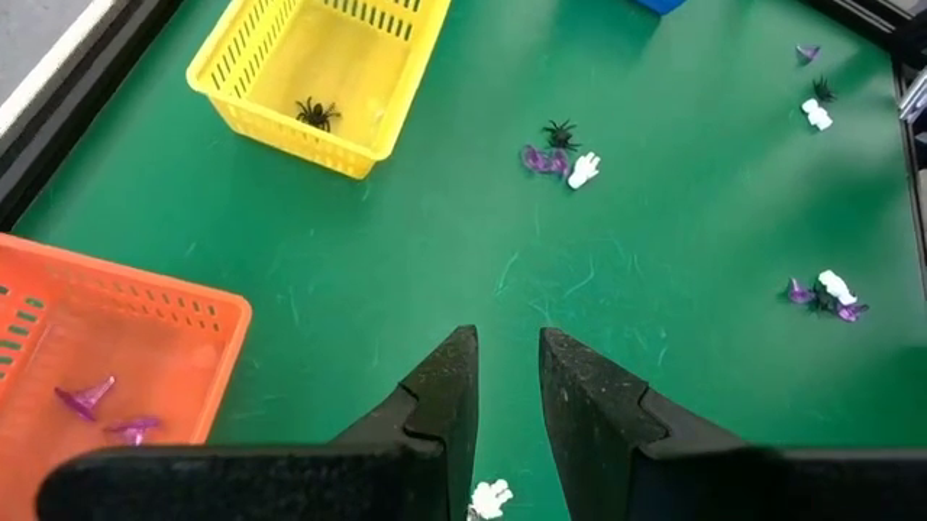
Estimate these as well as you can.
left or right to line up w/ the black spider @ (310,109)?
Left.
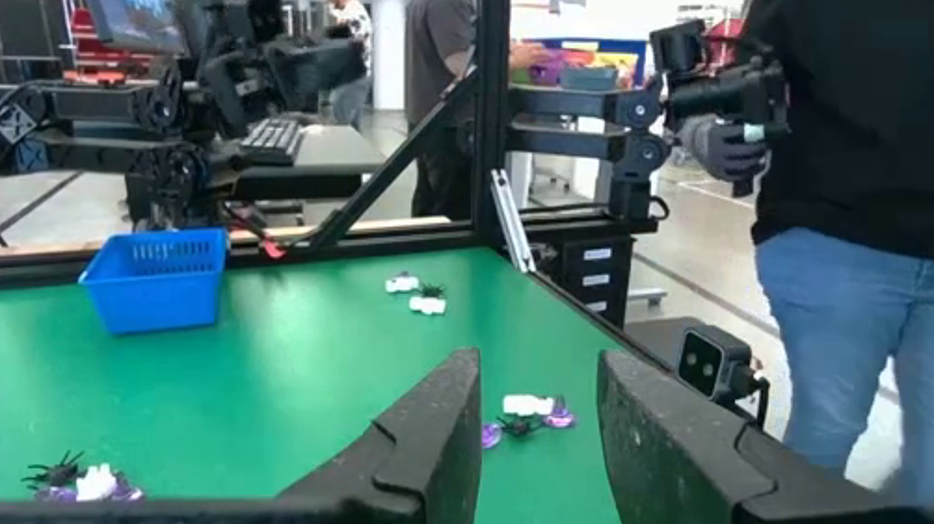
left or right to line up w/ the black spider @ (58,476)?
Left.
